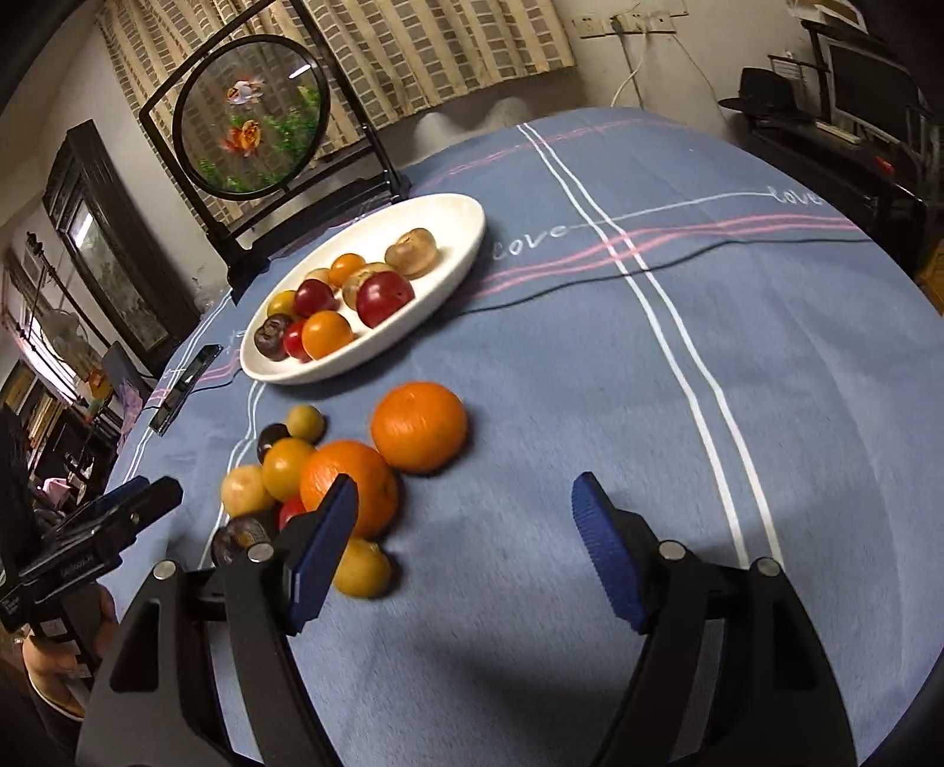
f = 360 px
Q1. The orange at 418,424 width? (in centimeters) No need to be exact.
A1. 4

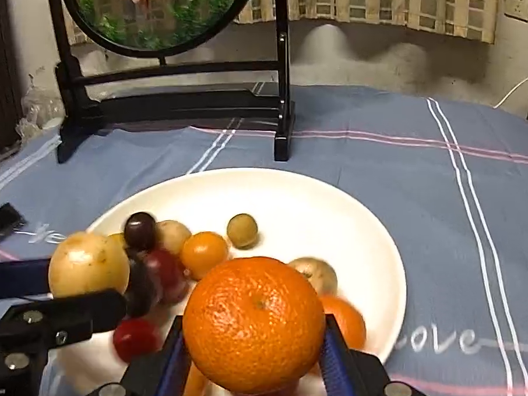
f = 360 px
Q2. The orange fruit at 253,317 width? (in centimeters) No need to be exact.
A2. 4

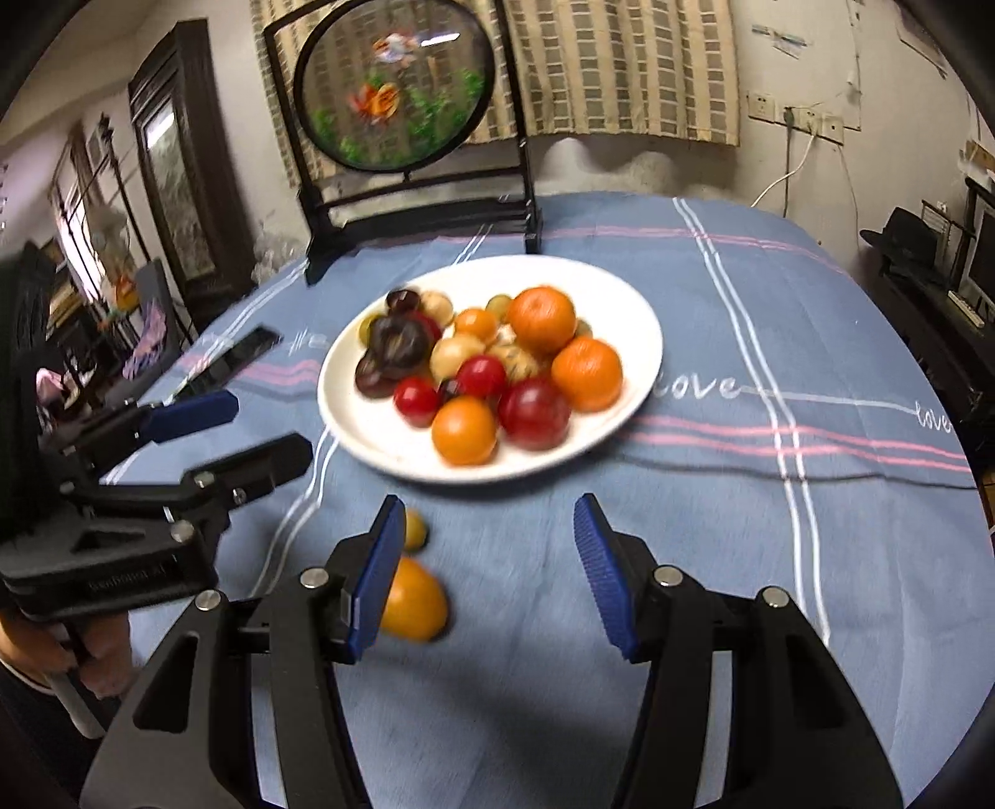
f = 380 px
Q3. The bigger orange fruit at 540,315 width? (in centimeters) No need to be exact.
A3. 4

